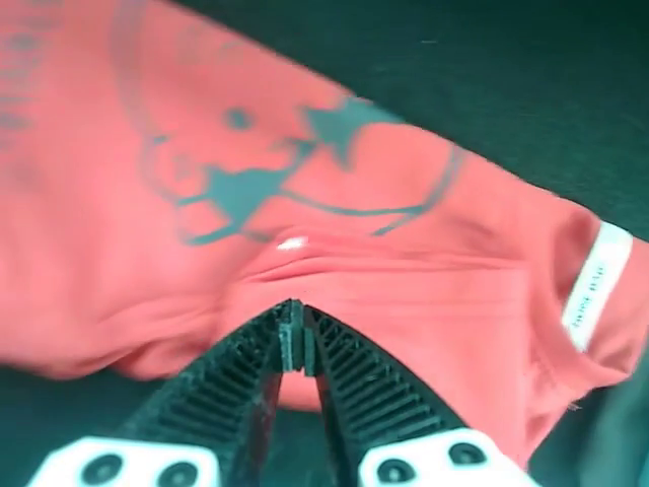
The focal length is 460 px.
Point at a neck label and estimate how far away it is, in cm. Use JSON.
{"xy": [597, 285], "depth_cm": 18.0}
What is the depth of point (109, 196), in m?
0.181
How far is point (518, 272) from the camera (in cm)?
17.9
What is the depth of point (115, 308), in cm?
18.1
